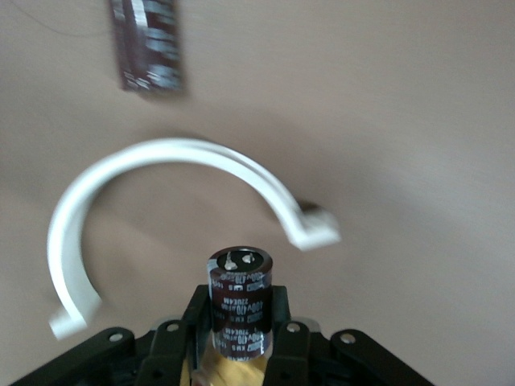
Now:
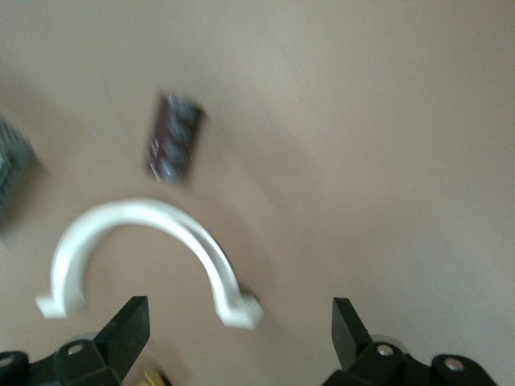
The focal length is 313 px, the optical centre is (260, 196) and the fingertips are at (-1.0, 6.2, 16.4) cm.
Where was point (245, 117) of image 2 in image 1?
out of view
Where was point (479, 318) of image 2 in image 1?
out of view
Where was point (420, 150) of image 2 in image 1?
out of view
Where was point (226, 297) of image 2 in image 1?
[297, 221]
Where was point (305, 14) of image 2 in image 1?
out of view
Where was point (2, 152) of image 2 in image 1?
out of view
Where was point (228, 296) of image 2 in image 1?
[298, 219]
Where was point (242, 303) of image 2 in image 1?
[315, 221]
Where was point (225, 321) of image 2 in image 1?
[305, 247]
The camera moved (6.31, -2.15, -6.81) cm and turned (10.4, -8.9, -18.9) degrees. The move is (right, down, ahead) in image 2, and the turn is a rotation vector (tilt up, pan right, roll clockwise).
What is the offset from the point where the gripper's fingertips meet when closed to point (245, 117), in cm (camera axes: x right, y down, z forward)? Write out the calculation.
Same point in image 1: out of view, so can't triangulate
Estimated depth ≈ 23.9 cm
Right of the camera = (x − centre x) × depth / focal length = (245 − 260) × 23.9 / 313 = -1.1 cm
Down from the camera = (y − centre y) × depth / focal length = (117 − 196) × 23.9 / 313 = -6.0 cm
From the fingertips = (right, down, depth) − fingertips = (-1.1, -6.0, 23.9) − (-1.0, 6.2, 16.4) = (-0.1, -12.2, 7.5) cm
Would closing now pinch that exact spot? no
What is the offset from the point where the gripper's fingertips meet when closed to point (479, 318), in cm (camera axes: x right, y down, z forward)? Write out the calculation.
Same point in image 1: out of view, so can't triangulate
Estimated depth ≈ 22.3 cm
Right of the camera ≈ 15.9 cm
Down from the camera ≈ 8.8 cm
From the fingertips = (right, down, depth) − fingertips = (15.9, 8.8, 22.3) − (-1.0, 6.2, 16.4) = (16.9, 2.6, 5.9) cm
Would closing now pinch that exact spot? no
